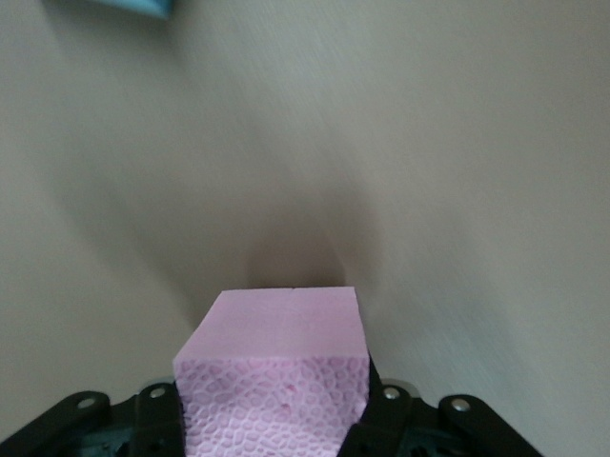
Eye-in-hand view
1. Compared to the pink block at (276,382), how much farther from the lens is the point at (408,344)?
Roughly 71mm.
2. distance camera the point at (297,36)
Roughly 155mm.
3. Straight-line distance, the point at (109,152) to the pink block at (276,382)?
Roughly 133mm.
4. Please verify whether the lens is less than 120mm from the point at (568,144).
No.
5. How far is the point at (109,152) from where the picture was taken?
Roughly 171mm.
